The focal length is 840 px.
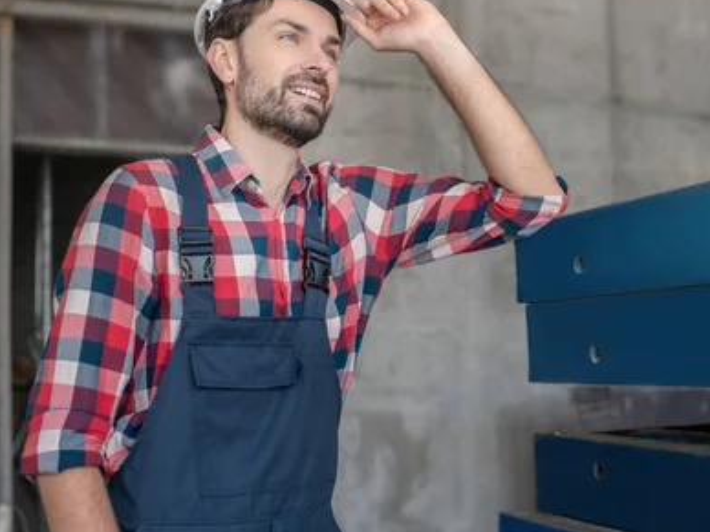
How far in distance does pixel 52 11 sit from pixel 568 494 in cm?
306

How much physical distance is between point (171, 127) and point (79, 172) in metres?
2.06

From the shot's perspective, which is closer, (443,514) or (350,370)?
(350,370)

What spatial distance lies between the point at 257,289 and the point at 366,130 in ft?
8.71

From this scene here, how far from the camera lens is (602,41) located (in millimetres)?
4459

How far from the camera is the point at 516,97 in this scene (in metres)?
4.24

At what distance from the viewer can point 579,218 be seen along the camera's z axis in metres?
1.37

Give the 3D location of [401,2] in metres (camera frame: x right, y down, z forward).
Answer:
(0.09, -0.53, 1.70)

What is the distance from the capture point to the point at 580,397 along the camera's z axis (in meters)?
4.17

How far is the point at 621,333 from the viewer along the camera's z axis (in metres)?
1.26

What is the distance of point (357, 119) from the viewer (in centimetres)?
398

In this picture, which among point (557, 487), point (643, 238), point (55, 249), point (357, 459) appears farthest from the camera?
point (55, 249)

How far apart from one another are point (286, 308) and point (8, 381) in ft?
7.59

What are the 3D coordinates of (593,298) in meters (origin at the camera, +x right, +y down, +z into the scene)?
(0.38, 0.05, 1.34)

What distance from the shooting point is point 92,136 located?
3600 mm

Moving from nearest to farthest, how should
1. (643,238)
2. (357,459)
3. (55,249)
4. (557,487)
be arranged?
(643,238) → (557,487) → (357,459) → (55,249)

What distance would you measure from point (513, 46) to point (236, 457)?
3427 millimetres

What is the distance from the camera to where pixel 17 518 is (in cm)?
433

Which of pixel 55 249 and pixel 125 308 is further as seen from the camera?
pixel 55 249

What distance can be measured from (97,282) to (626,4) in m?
3.98

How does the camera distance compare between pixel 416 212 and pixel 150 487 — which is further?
pixel 416 212

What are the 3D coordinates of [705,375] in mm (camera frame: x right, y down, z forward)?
(462, 145, 1110)

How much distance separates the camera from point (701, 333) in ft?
3.66
